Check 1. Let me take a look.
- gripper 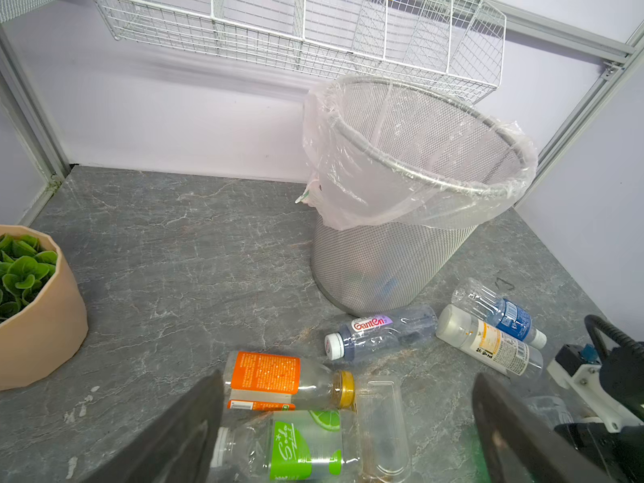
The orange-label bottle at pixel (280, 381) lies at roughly 32 cm from the camera.
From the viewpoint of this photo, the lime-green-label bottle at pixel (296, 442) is 29 cm away.
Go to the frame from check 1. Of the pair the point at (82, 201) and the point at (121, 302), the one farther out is the point at (82, 201).
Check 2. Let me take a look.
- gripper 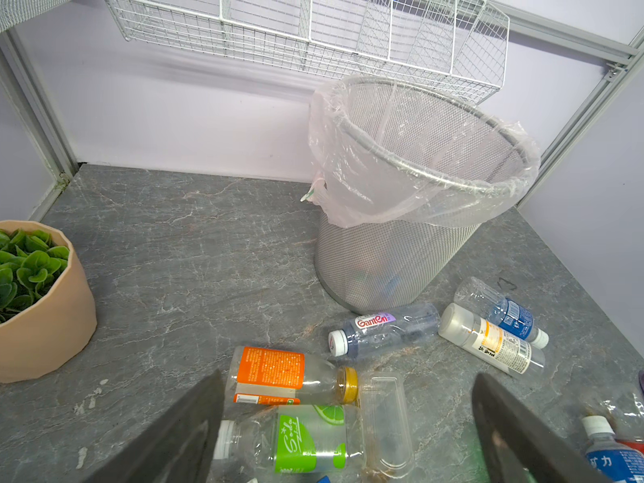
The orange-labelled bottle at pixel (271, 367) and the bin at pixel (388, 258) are 19 cm apart.
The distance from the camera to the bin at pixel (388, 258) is 35 cm.
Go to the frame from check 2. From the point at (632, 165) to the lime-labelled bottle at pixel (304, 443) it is 89 cm.
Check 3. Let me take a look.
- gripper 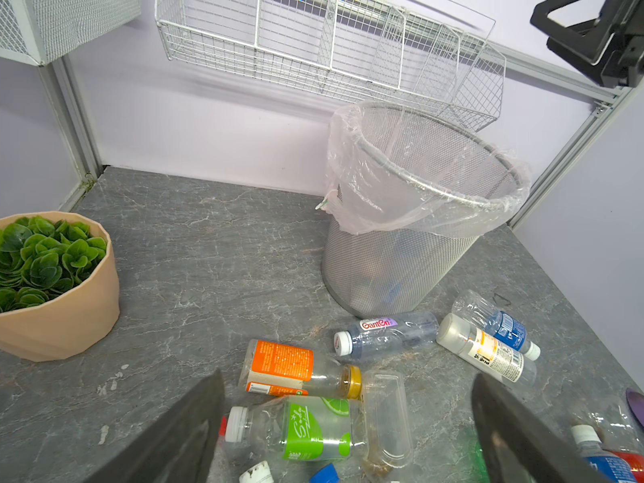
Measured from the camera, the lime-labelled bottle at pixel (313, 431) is 31 cm away.
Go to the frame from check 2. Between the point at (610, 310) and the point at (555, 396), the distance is 40 cm.
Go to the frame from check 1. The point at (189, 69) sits 51 cm from the camera.
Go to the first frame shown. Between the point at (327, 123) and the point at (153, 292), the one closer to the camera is the point at (327, 123).
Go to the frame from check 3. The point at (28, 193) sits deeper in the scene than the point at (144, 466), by 41 cm.
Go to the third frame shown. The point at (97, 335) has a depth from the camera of 36 cm.
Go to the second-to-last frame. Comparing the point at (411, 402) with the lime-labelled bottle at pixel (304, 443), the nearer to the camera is the lime-labelled bottle at pixel (304, 443).
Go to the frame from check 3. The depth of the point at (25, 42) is 25 cm.
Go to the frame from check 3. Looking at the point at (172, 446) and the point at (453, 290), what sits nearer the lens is the point at (172, 446).
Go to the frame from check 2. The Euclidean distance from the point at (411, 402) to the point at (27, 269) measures 48 cm.
